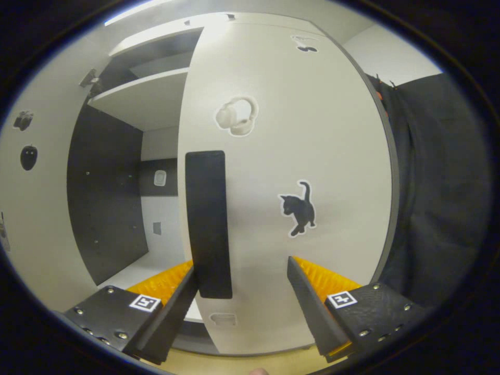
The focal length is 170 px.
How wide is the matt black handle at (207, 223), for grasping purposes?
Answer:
2.9 cm
